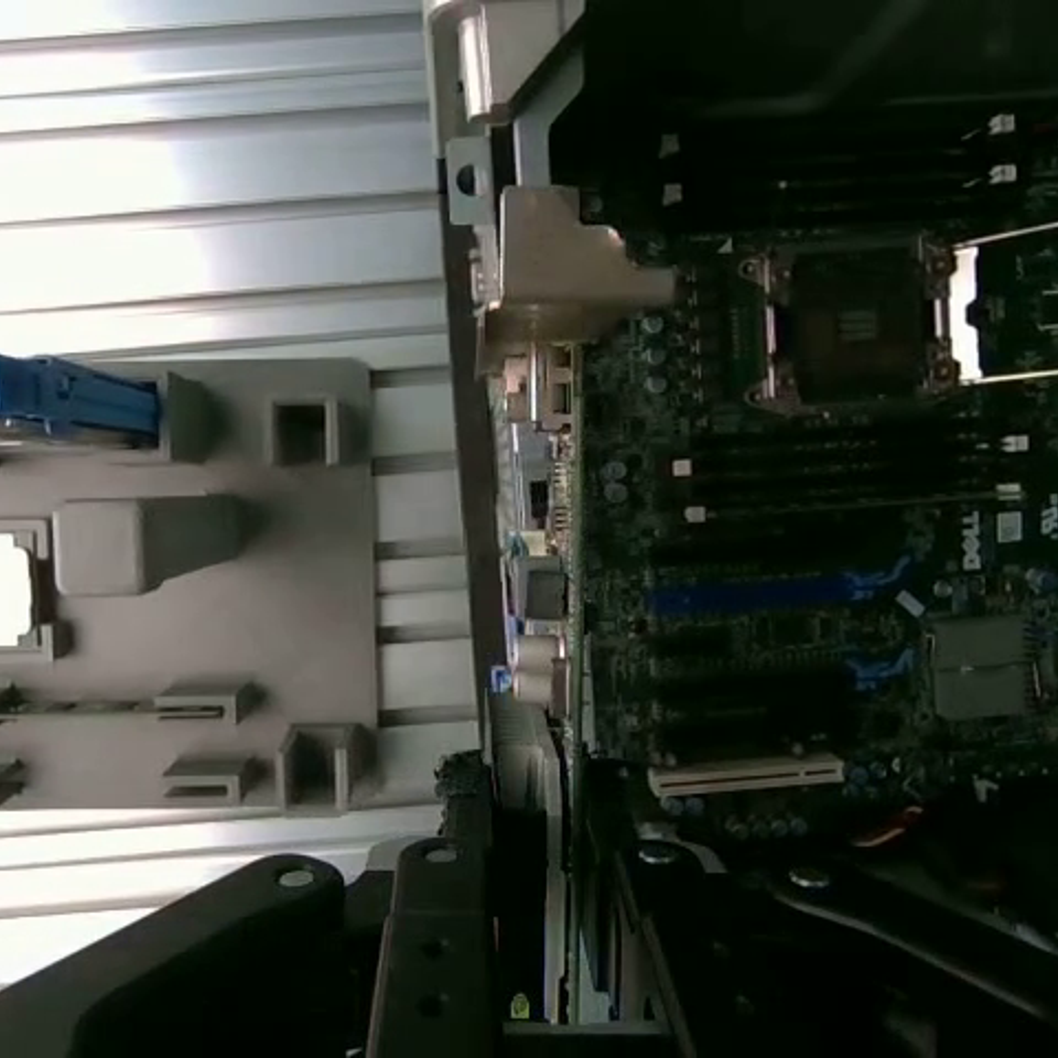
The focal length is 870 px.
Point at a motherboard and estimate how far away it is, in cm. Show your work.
Pixel: (873, 516)
Opposite edges: (877, 182), (881, 804)
Apparent size = sqrt((881 - 877)**2 + (804 - 182)**2) = 622 px
Physical size ~ 27.9 cm
Distance = focal length * physical size / apparent size = 870 * 27.9 / 622 = 39.0 cm
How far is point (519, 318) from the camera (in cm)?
13.4
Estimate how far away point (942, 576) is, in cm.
39.3
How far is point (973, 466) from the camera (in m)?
0.386
